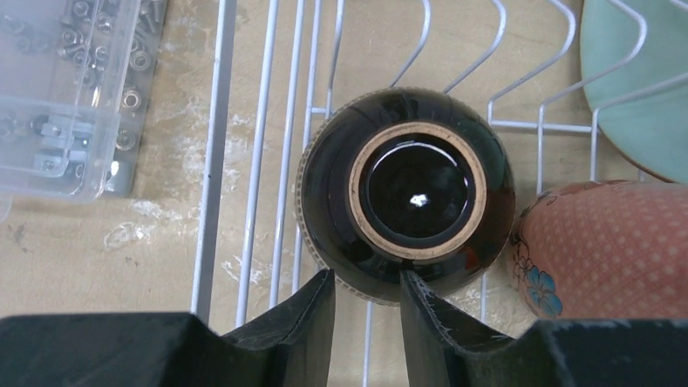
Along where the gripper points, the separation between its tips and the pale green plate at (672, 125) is 2.5 inches.
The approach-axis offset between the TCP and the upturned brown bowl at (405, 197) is 0.8 inches.
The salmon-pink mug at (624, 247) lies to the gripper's right.
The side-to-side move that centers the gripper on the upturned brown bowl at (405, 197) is 0.6 inches to the right.
